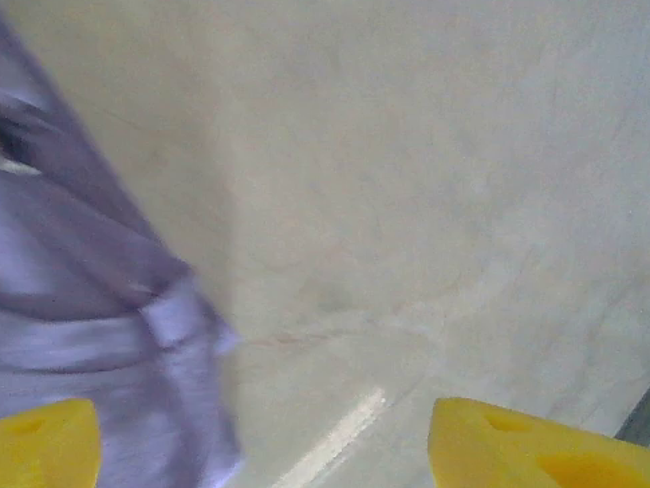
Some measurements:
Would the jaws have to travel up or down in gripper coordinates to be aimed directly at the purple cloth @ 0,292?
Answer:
down
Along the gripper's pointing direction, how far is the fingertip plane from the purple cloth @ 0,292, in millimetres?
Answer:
78
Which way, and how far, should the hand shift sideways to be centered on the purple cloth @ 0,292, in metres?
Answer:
left: 0.086
